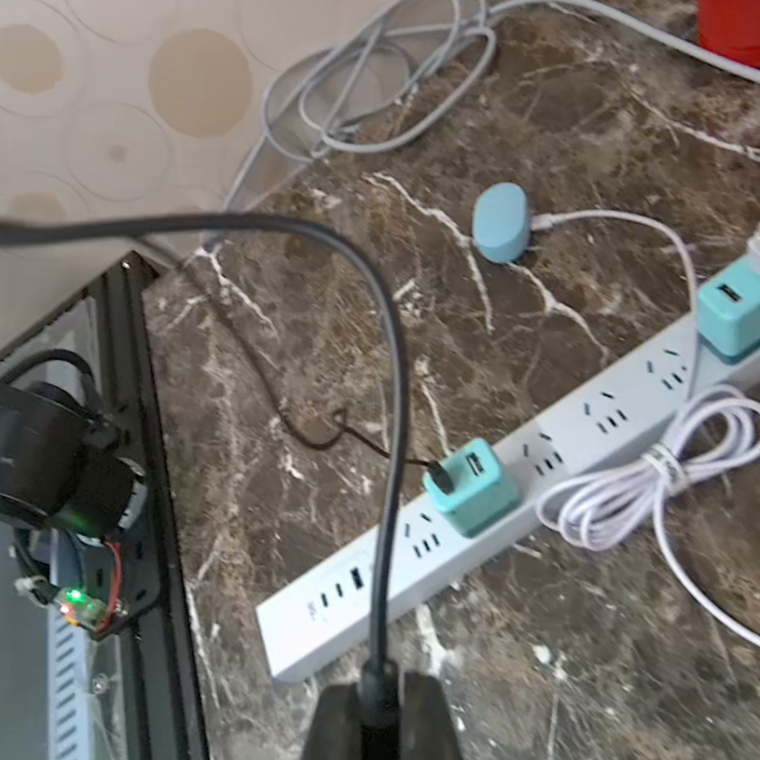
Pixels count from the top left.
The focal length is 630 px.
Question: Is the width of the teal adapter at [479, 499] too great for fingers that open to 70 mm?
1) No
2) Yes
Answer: 1)

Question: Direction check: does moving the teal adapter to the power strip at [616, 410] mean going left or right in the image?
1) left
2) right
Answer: 2)

